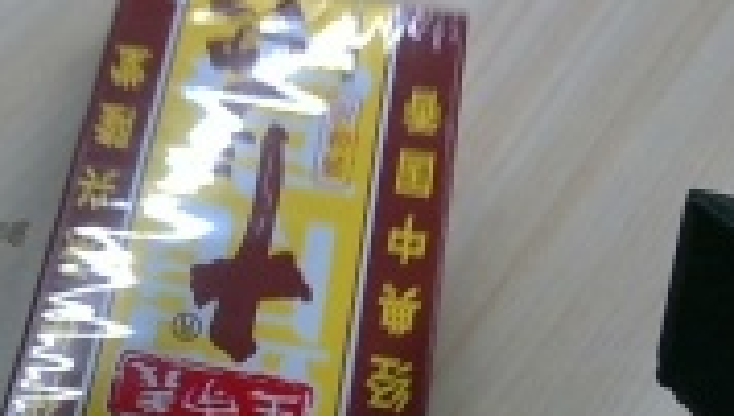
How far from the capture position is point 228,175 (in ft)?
0.45

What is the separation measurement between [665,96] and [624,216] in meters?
0.03

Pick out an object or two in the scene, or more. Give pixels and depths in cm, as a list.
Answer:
- slim red-and-yellow glossy packet (232, 368): 12.5 cm

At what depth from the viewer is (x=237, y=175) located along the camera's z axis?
136mm

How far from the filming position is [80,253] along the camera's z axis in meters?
0.13

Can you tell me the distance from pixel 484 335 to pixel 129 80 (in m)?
0.07

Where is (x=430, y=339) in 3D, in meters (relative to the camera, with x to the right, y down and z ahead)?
(0.008, 0.019, 0.130)

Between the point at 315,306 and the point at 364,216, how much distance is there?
16 millimetres

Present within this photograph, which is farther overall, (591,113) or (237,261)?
(591,113)

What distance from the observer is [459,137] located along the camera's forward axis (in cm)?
17.0

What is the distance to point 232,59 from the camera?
144 mm

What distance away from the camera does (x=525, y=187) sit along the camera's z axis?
16.8 cm

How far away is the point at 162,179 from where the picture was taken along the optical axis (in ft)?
0.44

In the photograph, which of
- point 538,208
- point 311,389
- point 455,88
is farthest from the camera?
point 538,208

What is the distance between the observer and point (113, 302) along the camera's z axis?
0.414 feet

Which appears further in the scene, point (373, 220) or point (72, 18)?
point (72, 18)

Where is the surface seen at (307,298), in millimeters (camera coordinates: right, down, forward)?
(-9, 13, 130)

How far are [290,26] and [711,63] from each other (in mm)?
85
